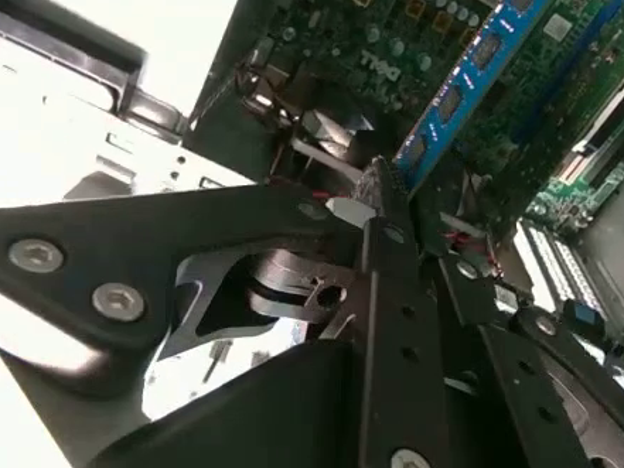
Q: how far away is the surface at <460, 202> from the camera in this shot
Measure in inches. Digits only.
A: 9.9
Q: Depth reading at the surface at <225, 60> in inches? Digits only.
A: 9.4
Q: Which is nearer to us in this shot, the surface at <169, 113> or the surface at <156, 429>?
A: surface at <156, 429>
